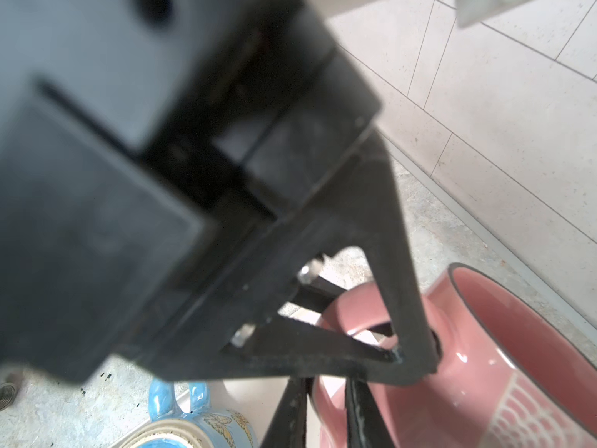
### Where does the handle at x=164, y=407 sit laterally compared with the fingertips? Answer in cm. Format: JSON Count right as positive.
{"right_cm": -12.2}

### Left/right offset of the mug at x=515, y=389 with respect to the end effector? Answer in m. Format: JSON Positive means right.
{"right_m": 0.055}

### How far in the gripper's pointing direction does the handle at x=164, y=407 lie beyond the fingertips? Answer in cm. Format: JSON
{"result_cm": 6.1}

